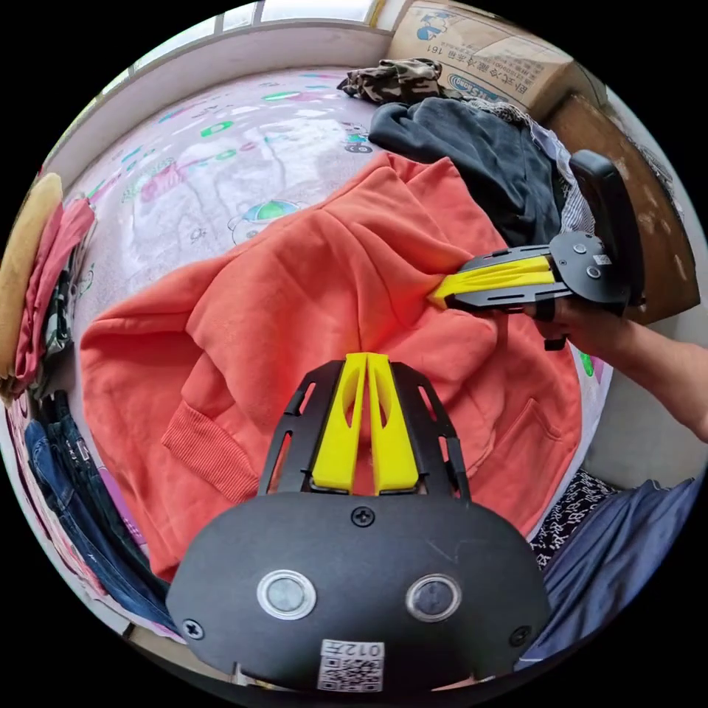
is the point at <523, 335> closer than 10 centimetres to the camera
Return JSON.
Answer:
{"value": false}
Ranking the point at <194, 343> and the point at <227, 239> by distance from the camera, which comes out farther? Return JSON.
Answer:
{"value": "point at <227, 239>"}
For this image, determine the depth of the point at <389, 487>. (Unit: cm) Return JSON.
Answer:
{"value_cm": 6.1}
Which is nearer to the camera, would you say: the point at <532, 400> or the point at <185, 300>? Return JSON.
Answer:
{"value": "point at <185, 300>"}
